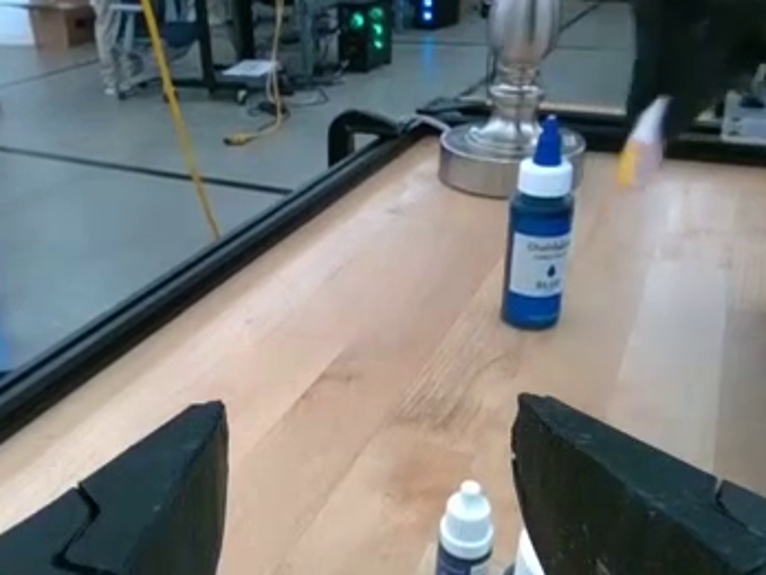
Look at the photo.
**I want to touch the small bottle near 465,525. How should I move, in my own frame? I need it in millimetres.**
right: 45, down: 97, forward: 98

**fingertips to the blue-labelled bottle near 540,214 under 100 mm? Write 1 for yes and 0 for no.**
0

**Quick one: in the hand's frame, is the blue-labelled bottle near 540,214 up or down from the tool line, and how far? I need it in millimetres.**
down: 36

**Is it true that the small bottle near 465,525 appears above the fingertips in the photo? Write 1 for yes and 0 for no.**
0

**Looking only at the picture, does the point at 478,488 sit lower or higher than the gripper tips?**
lower

